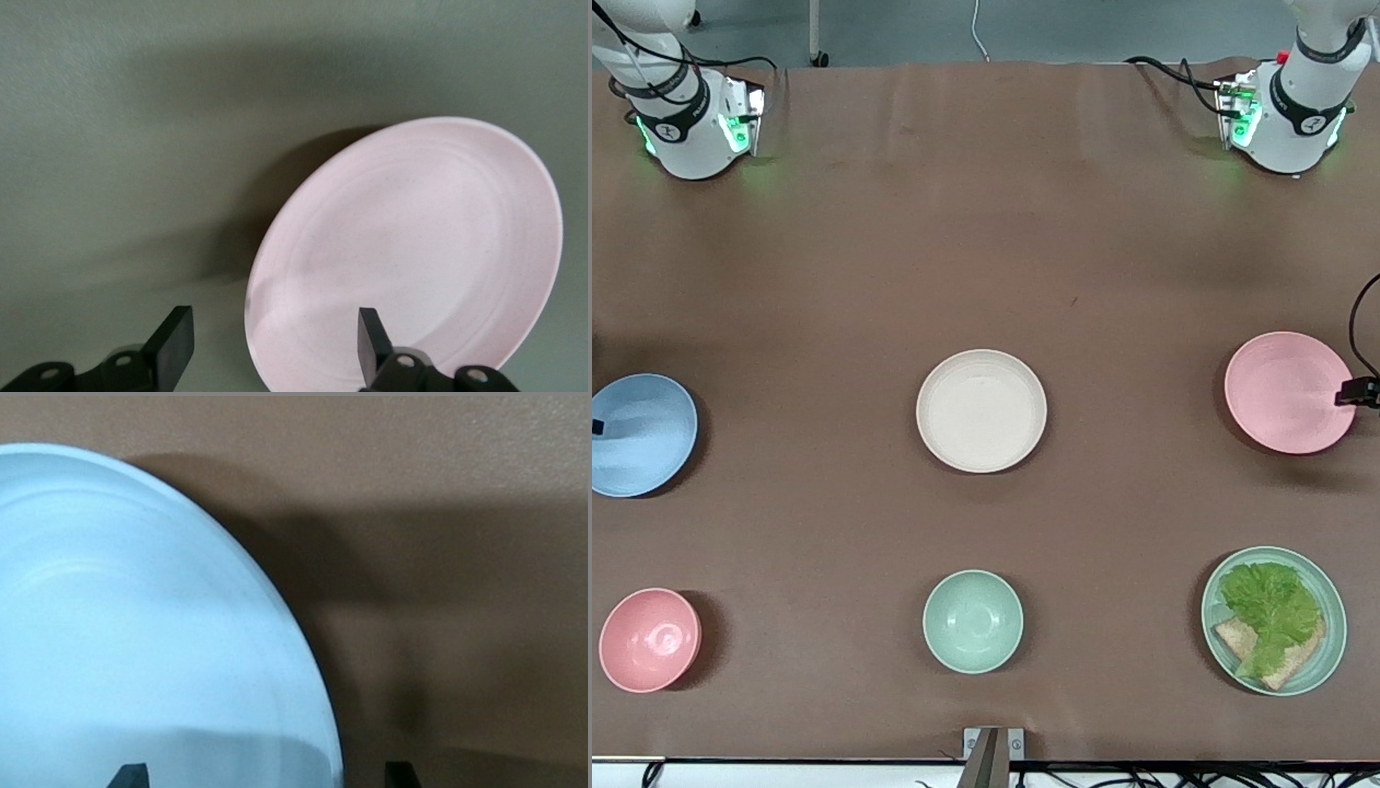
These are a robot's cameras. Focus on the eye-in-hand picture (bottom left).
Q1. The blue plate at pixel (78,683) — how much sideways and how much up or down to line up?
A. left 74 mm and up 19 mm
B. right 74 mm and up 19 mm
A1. A. left 74 mm and up 19 mm

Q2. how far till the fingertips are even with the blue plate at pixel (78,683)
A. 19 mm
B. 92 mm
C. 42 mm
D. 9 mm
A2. C. 42 mm

